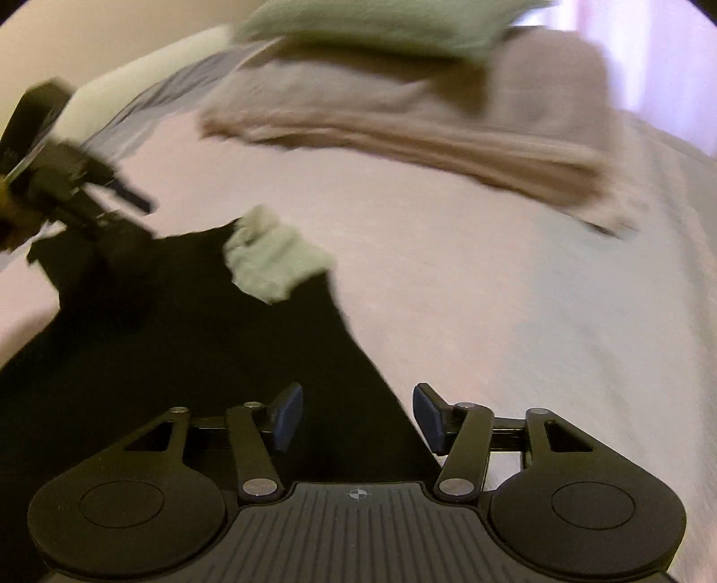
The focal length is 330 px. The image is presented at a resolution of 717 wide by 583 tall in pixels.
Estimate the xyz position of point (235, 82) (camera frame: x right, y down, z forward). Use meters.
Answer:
(-0.205, -0.403, 0.470)

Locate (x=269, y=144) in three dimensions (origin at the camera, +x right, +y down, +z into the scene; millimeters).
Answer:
(-131, -264, 478)

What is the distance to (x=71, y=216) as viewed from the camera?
0.869ft

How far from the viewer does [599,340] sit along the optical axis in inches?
9.04

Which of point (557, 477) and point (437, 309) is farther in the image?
point (437, 309)

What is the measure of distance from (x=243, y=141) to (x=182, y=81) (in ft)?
2.22

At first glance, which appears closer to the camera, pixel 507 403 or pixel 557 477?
pixel 557 477

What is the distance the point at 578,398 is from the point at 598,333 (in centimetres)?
6.7

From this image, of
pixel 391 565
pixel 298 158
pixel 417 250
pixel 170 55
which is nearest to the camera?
pixel 391 565

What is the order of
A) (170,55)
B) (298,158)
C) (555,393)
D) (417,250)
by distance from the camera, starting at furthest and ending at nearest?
(170,55)
(298,158)
(417,250)
(555,393)

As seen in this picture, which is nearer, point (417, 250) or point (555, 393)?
point (555, 393)

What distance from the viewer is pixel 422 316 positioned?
269 mm

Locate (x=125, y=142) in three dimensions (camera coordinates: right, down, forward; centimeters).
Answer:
(-58.5, -43.2, 64.1)

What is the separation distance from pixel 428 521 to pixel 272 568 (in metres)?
0.03

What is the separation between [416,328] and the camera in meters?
0.26

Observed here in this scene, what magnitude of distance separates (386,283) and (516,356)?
0.13m

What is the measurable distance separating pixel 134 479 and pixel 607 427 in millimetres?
282

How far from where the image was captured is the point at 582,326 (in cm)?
24.1

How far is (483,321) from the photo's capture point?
0.26 m

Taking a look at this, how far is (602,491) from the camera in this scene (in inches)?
1.82

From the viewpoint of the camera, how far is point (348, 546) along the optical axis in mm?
45

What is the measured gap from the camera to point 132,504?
1.82 inches

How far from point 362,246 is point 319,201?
0.305 feet
